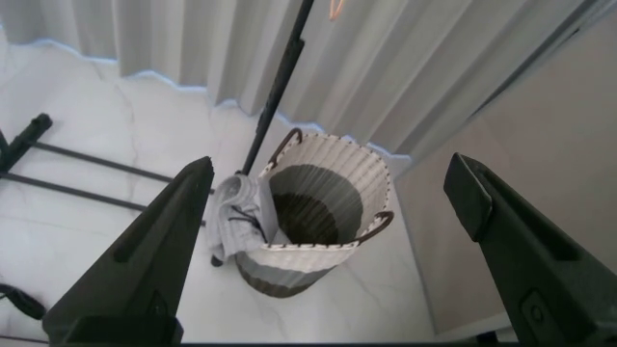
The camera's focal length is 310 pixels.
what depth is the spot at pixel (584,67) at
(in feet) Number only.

3.3

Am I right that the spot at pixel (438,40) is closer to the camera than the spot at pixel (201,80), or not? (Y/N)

Y

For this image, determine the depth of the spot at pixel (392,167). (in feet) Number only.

5.7

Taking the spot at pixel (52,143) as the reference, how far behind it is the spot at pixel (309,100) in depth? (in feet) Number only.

1.4

